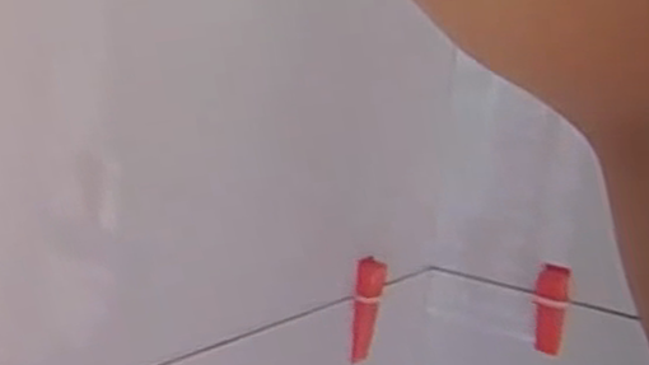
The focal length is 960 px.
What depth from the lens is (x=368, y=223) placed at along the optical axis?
0.775m

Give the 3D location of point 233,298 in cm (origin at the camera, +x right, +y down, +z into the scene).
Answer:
(-8.0, 10.2, 82.8)

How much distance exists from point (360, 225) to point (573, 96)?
1.482ft

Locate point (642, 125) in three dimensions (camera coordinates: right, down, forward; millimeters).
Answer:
(103, -18, 321)

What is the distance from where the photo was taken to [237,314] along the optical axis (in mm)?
831

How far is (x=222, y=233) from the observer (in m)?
0.814

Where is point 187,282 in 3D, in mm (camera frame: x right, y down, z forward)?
(-120, 88, 829)

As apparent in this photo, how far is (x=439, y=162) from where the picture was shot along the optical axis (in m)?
0.732

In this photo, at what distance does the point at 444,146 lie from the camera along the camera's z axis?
2.376ft

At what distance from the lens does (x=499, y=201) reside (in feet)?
2.347

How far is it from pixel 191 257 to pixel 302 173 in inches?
5.00

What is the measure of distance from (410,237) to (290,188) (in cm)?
10.7

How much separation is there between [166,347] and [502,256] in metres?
0.313

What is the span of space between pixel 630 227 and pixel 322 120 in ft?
1.477

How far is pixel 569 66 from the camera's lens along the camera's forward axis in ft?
1.092

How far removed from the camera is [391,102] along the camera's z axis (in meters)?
0.728

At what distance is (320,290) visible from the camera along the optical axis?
809mm

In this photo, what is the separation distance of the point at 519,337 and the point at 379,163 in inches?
6.77
